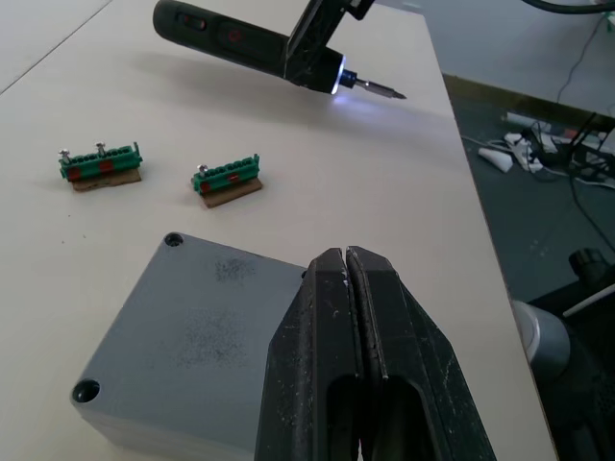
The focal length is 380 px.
[INFO] farther item, the lid located at x=187, y=332 vs the surface at x=2, y=120: The surface at x=2, y=120.
[INFO] farther item, the surface at x=355, y=319 vs the surface at x=276, y=52: The surface at x=276, y=52.
[INFO] farther item, the surface at x=31, y=95 vs the surface at x=551, y=362: The surface at x=551, y=362.
